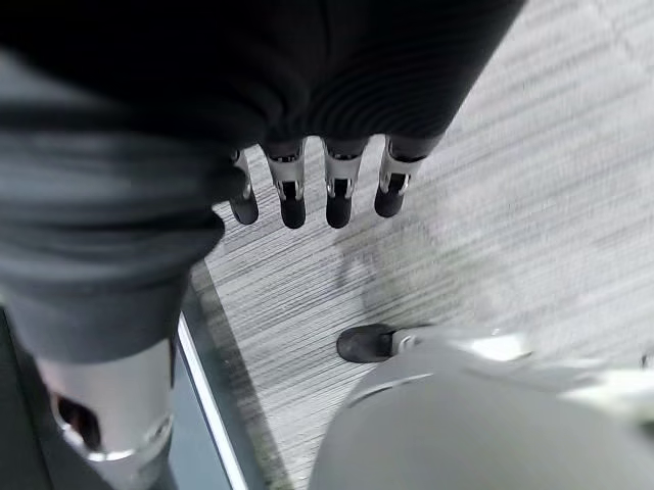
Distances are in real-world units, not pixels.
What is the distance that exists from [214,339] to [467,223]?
48.0cm

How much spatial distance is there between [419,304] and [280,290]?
0.836 feet

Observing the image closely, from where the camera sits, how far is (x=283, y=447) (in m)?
0.56

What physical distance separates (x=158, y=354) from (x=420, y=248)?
1.862 feet

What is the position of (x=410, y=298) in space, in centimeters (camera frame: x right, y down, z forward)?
(18.2, 6.8, 59.0)

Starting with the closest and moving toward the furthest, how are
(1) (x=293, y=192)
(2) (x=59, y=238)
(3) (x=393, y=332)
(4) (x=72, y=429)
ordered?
(2) (x=59, y=238), (4) (x=72, y=429), (1) (x=293, y=192), (3) (x=393, y=332)

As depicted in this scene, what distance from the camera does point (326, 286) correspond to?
56.9 cm

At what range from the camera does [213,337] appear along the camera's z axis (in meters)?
0.53

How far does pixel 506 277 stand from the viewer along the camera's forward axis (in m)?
0.56

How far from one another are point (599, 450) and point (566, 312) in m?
0.46

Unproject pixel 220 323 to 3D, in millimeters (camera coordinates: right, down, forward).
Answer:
(-149, 102, 532)

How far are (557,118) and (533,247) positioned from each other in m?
0.23

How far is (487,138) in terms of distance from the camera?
0.58 m

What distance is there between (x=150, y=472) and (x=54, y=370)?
0.178 ft

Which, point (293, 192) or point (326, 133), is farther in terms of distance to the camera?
point (293, 192)

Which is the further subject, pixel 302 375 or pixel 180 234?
pixel 302 375

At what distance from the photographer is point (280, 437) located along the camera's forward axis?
22.01 inches

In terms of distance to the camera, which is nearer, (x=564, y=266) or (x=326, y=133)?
(x=326, y=133)

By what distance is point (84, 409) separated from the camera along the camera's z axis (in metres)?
0.07

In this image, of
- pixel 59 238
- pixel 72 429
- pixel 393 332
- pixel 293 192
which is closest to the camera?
pixel 59 238

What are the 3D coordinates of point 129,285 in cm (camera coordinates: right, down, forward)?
(-3.4, 0.4, 6.0)

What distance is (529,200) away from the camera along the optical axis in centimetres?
55.8

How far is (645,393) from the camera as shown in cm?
20.7
